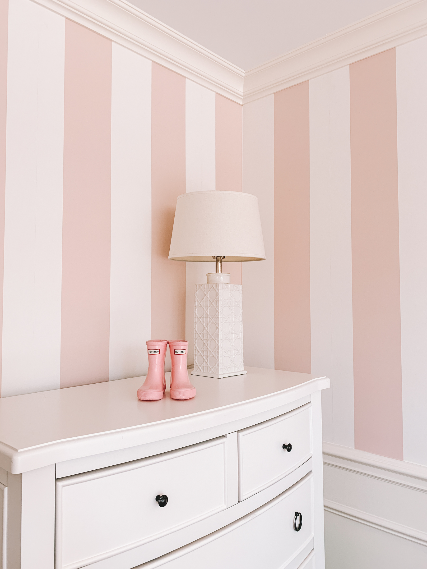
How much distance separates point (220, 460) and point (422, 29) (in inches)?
61.5

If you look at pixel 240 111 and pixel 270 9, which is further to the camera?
pixel 240 111

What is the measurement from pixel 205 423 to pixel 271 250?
1.06 metres

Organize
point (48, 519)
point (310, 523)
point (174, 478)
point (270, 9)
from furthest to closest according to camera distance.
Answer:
1. point (270, 9)
2. point (310, 523)
3. point (174, 478)
4. point (48, 519)

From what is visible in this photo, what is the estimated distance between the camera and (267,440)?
1070 mm

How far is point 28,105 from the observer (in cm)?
119

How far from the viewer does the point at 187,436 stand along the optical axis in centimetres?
88

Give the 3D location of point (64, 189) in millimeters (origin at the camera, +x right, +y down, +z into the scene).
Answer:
(-467, -300, 1264)

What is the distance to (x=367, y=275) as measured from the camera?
1520 mm

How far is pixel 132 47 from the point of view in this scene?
1466 millimetres

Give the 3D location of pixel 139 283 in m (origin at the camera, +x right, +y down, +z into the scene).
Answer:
(-0.27, 0.00, 1.47)

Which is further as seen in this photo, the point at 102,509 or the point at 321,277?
the point at 321,277

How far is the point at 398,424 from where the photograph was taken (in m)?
1.42

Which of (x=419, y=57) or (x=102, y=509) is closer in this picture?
(x=102, y=509)

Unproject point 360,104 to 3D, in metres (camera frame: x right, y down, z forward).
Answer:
(0.57, -0.70, 1.56)

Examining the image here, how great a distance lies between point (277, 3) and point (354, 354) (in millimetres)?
1308

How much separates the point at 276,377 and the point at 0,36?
4.29 feet

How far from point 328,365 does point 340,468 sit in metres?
0.39

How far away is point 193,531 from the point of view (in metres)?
0.86

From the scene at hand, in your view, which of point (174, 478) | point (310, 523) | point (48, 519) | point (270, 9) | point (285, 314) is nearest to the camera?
point (48, 519)

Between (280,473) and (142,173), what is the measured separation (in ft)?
3.61

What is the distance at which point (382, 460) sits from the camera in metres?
1.45

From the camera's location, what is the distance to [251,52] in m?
1.73
